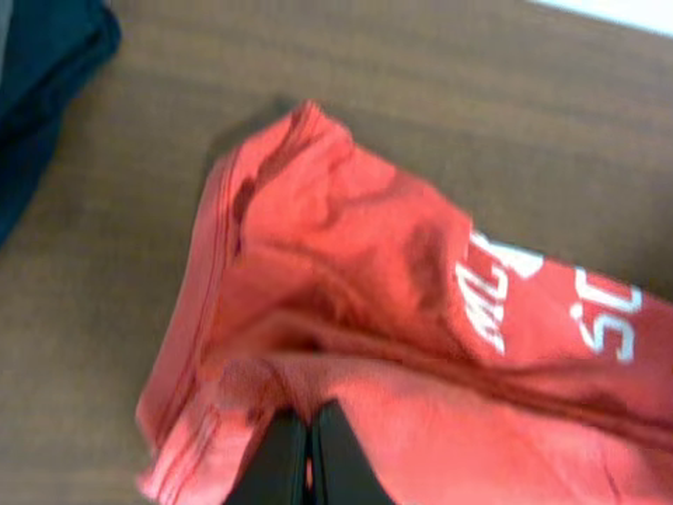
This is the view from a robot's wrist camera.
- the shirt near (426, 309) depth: 281 mm
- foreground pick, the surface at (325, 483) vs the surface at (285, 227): The surface at (325, 483)
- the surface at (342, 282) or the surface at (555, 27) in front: The surface at (342, 282)
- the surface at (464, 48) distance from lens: 371 mm
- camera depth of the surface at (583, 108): 385 mm
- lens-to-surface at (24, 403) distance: 227 mm
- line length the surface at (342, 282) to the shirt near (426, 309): 55 mm
